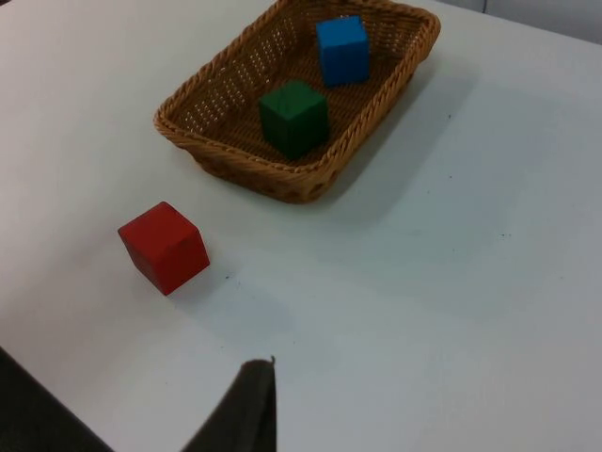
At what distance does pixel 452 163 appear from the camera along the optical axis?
56.6cm

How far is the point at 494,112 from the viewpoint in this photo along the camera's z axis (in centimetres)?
61.1

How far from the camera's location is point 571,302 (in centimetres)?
45.2

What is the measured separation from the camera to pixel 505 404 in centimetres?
40.2

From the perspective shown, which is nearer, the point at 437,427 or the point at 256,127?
the point at 437,427

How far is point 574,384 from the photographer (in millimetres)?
408

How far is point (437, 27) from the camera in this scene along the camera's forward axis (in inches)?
23.97

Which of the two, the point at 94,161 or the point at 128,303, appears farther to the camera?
the point at 94,161

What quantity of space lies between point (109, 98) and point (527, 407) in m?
0.558

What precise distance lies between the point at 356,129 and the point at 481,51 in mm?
268

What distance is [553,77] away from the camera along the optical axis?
64.1 cm

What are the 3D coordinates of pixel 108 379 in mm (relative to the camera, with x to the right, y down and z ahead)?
(-146, 105, 442)

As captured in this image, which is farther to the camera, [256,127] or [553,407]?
[256,127]

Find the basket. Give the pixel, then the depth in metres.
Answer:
(230,163), 0.508 metres

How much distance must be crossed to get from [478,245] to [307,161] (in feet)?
0.603

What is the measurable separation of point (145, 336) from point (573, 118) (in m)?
0.472

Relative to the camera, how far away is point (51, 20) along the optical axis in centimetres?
82.7

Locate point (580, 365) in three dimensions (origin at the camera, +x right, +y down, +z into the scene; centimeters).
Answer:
(20.2, 8.9, 41.6)
